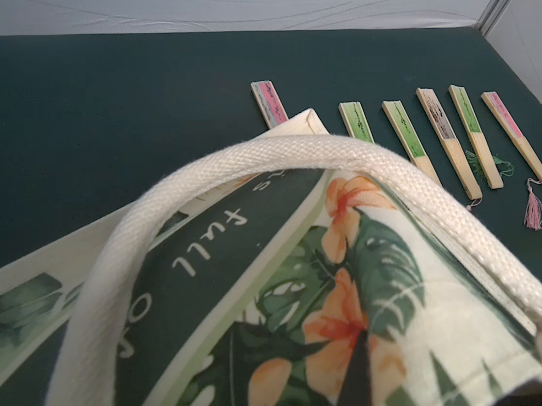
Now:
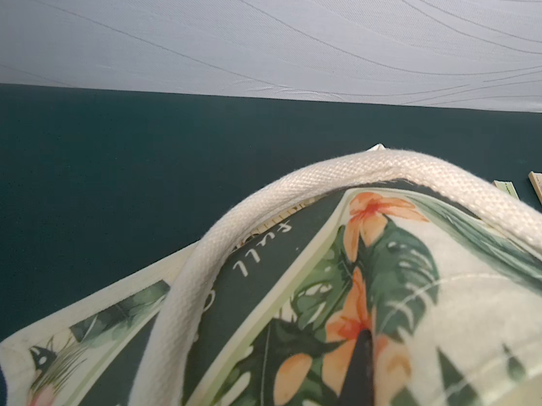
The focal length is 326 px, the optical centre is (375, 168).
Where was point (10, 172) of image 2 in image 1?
out of view
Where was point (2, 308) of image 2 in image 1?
out of view
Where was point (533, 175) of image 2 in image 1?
[420, 91]
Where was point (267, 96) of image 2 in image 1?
[105, 31]
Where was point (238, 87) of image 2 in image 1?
[58, 23]
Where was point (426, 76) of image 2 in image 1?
out of view
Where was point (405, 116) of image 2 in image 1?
[286, 43]
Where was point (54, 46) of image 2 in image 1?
out of view
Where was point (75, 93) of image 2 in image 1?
out of view
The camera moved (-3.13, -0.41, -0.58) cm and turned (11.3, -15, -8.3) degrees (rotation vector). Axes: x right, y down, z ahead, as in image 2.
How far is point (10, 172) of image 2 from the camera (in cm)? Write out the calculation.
Match in image 1: out of view, so can't triangulate
Depth by eye ≈ 36.4 cm
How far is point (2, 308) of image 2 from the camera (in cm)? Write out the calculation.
Match in image 1: out of view, so can't triangulate
Depth by eye ≈ 28.5 cm
